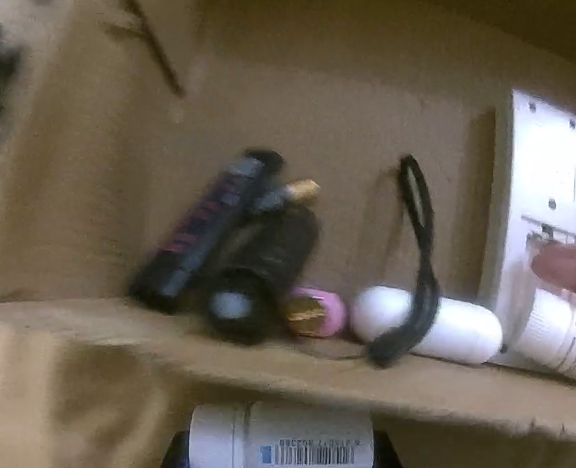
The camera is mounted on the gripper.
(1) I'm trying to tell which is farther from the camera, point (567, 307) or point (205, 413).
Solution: point (567, 307)
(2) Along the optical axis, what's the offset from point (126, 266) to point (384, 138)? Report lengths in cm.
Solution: 4.2
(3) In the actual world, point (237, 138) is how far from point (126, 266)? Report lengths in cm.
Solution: 7.3
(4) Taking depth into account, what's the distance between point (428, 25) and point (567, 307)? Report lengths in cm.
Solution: 14.6
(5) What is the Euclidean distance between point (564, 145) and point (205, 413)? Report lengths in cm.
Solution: 17.6
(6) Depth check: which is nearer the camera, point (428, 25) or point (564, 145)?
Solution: point (564, 145)
